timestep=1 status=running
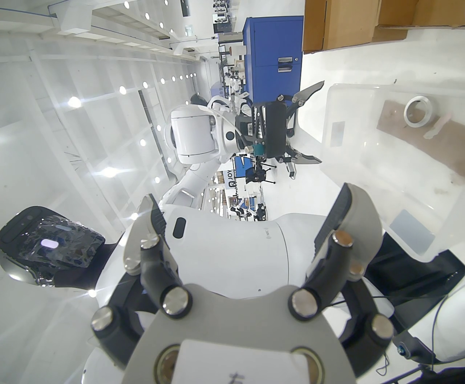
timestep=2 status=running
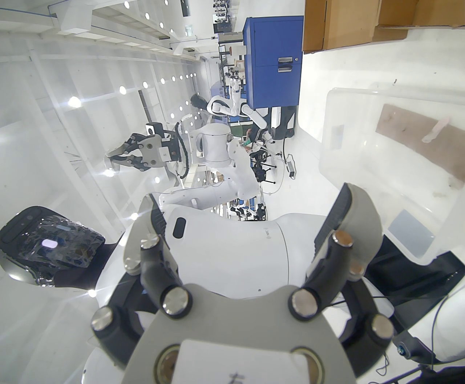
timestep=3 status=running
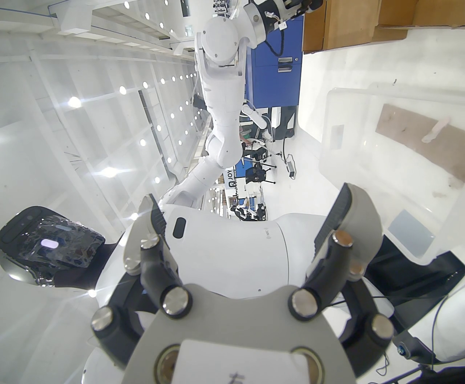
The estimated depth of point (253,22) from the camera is 339 mm.
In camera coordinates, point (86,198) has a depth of 3339 mm.
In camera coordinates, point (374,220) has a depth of 79 mm.
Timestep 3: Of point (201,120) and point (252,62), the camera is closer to point (252,62).
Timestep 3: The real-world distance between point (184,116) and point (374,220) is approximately 8150 mm.
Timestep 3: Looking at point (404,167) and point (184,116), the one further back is point (184,116).
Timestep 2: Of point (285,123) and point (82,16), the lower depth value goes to point (285,123).
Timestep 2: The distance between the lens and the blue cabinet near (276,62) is 1271 mm.
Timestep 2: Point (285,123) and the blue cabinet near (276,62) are 1102 mm apart.
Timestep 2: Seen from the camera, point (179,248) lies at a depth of 386 mm.
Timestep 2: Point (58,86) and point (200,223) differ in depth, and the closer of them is point (200,223).
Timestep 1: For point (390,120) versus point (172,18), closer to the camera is point (390,120).
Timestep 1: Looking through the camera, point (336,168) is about 435 mm away.
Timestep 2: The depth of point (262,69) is 1286 mm.
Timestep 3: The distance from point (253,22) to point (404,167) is 409 mm.
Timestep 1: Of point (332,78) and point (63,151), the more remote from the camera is point (63,151).
